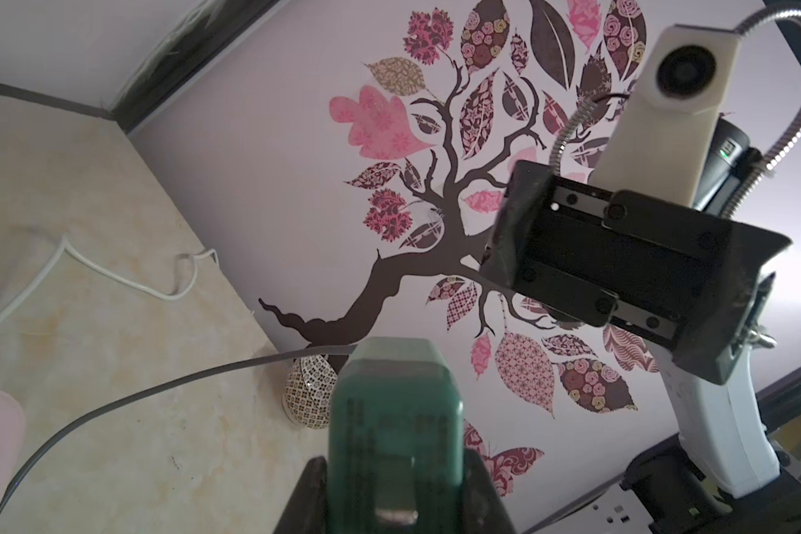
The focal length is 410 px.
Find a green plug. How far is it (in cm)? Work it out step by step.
Position in the image: (391, 467)
Edge pixels: (327, 470), (462, 475)
Apparent span = sqrt((462 - 327)**2 + (475 - 470)**2) = 135 px
True span ~ 2.6 cm
Distance from the camera = focal length * true span / apparent span = 410 * 2.6 / 135 = 7.9 cm
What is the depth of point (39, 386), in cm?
32.6
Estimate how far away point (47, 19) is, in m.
0.503
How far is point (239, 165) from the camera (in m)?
0.727
